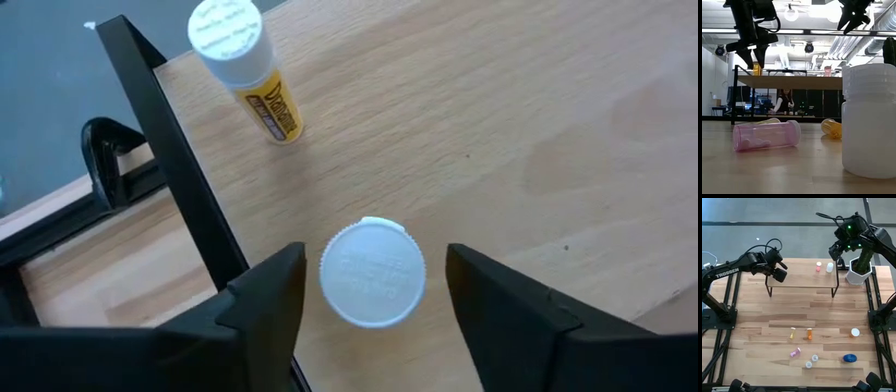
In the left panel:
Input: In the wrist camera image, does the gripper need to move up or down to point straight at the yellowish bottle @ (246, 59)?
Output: In the picture, up.
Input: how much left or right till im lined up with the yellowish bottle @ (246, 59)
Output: It comes to 3.6 cm to the left.
